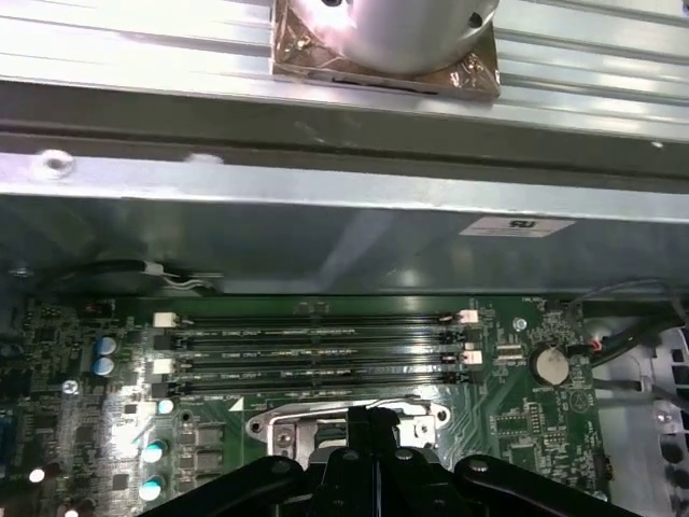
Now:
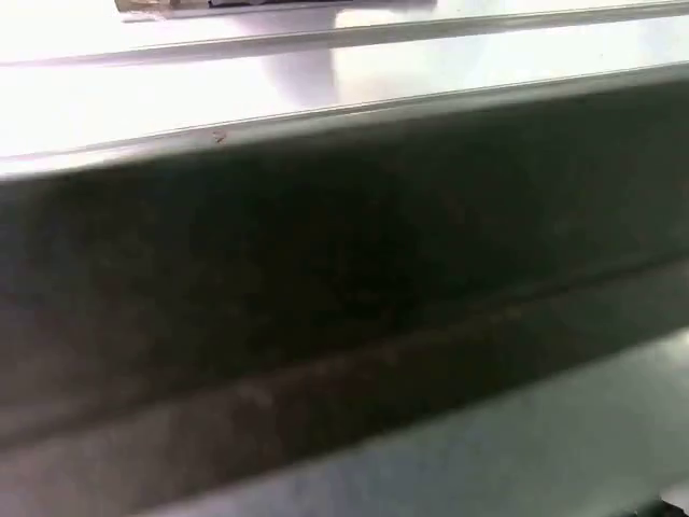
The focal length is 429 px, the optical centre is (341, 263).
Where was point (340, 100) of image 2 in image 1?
hidden
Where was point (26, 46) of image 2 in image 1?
[208, 84]
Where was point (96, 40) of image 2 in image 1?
[253, 88]
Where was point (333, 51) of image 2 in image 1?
hidden
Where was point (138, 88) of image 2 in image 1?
hidden
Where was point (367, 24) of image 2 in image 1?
[439, 111]
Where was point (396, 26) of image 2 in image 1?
[460, 117]
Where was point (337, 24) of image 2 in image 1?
[418, 107]
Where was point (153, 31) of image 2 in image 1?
[291, 89]
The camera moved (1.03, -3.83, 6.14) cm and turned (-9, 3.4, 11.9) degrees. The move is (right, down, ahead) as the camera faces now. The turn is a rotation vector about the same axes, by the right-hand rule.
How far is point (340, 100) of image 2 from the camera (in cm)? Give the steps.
In image 1: hidden, so can't triangulate
Estimated depth ~ 21.3 cm
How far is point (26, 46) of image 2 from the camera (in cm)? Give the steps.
In image 1: (208, 84)
Lens distortion: small
Without the rotation = (208, 84) rotated by (9, -3.4, -11.9) degrees = (122, 32)
Parallax in x = 122 - 26 = 96 px
Pixels from centre = 122 - 341 = -219 px
Depth = (focal length * move right - pixels from centre * move ahead) / parallax = (429 * 1.03 - (-219) * 6.14) / 96 = (441.87 - (-1344.66)) / 96 = 1786.53 / 96 = 18.6 cm
